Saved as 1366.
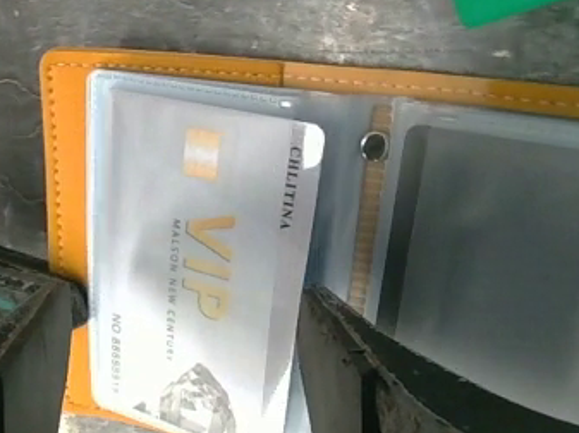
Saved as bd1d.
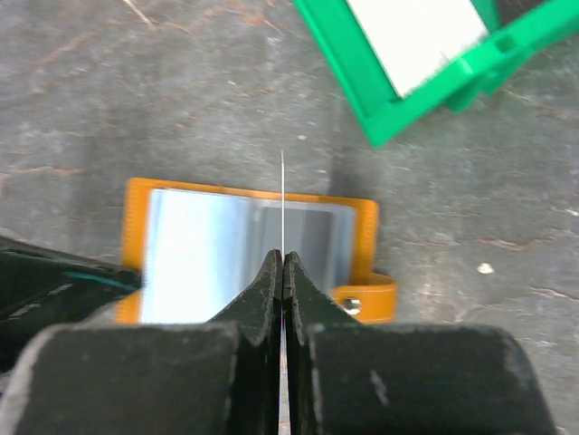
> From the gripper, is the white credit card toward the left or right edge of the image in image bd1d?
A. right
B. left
A
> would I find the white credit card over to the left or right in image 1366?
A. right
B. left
B
